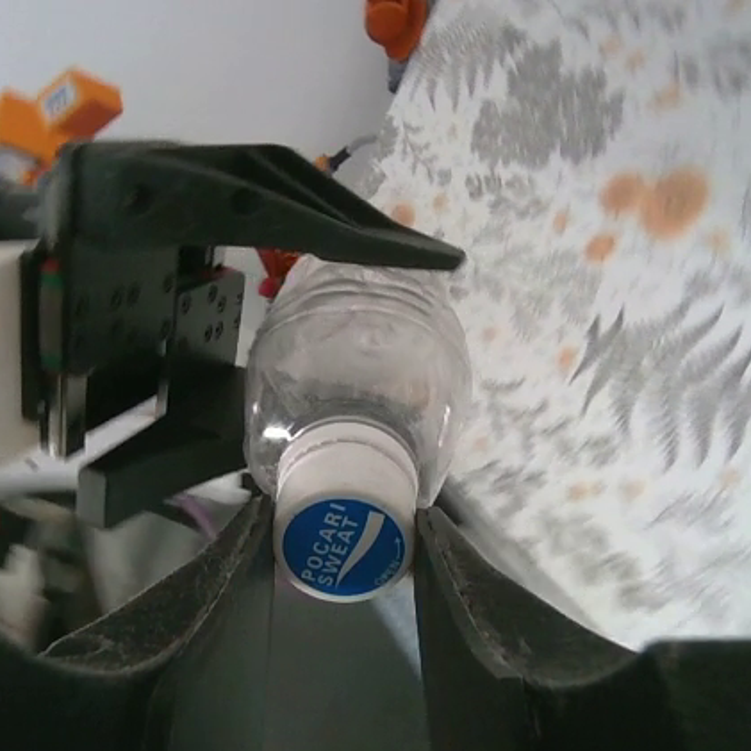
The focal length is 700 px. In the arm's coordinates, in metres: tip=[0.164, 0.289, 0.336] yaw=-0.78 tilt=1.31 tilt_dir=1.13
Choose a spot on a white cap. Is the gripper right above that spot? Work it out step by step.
White cap: pixel (343, 512)
Going straight down, the gripper lands at: (346, 515)
Error right in the image ≈ 0.011 m
Error up in the image ≈ -0.001 m
Image right, in the arm's axes = (cos(yaw), sin(yaw)) = (cos(-0.78), sin(-0.78)) = (0.711, -0.703)
Image up, in the arm's axes = (-sin(yaw), cos(yaw)) = (0.703, 0.711)
Move = error right × image right + error up × image up = 0.011 × (0.711, -0.703) + (-0.001) × (0.703, 0.711) = (0.007, -0.008) m
Target = tip + move = (0.164, 0.289) + (0.007, -0.008) = (0.171, 0.281) m
Distance to move = √(0.007² + (-0.008)²) = 0.011 m
Lined up (within 0.02 m)? 0.011 < 0.02, so yes
